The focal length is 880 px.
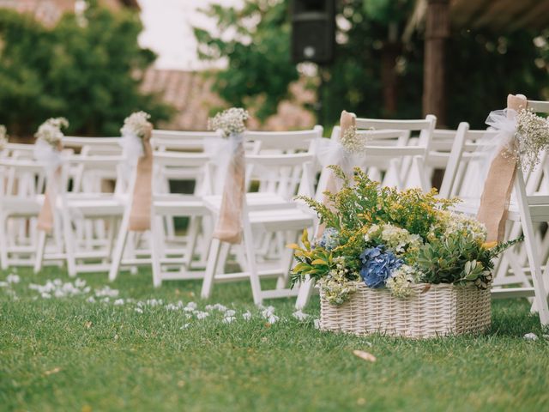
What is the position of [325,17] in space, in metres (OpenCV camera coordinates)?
(0.68, -2.50, 11.71)

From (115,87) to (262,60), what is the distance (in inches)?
250

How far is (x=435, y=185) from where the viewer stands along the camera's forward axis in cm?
1048

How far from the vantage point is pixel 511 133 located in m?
4.54

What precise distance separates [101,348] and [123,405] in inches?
40.3

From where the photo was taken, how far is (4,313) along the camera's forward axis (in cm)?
502

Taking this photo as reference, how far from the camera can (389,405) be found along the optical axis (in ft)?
9.72

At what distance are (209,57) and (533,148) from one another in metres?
12.6

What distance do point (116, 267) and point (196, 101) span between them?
831 inches

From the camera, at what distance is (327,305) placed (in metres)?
4.38

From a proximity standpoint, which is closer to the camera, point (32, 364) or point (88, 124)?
point (32, 364)

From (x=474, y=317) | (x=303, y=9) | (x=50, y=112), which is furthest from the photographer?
(x=50, y=112)

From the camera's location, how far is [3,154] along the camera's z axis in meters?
8.61

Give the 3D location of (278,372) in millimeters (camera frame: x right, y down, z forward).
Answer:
(15, 648, 3420)

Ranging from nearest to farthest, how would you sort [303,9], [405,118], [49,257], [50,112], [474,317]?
[474,317] → [49,257] → [303,9] → [405,118] → [50,112]

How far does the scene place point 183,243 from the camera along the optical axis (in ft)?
31.6

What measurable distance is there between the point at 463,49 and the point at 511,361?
490 inches

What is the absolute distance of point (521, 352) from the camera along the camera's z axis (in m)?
3.84

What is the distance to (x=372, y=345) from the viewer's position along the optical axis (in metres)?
3.95

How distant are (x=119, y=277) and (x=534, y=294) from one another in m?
3.88

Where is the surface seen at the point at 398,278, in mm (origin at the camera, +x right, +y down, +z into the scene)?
(584, 342, 4152)

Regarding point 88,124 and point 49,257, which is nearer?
point 49,257

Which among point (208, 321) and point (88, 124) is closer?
point (208, 321)
